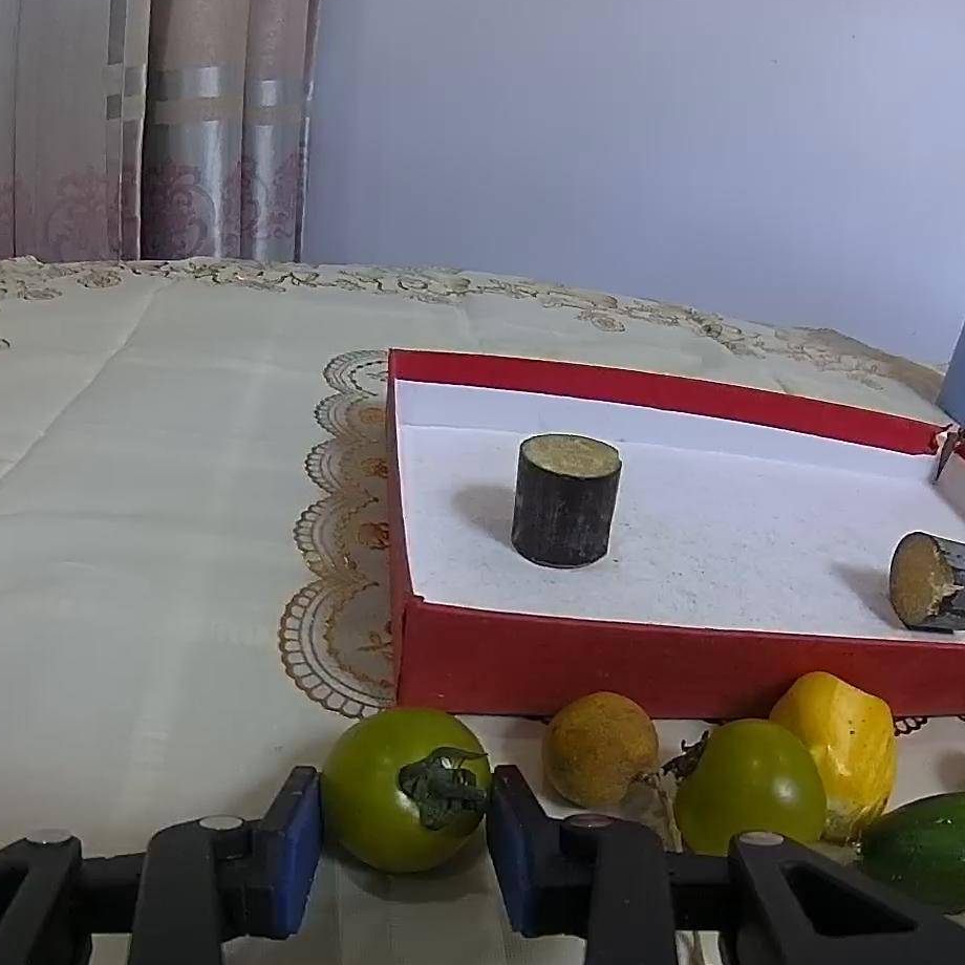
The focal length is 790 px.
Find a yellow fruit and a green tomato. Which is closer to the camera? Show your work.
Yellow fruit: at (600, 741), depth ≈ 17.2 cm
Green tomato: at (408, 778), depth ≈ 13.7 cm
Depths: 13.7 < 17.2
Closer: green tomato
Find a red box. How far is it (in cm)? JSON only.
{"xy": [798, 499], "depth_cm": 32.3}
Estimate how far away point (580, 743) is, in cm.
17.2
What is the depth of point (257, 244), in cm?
102.8
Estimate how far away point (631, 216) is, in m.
1.052
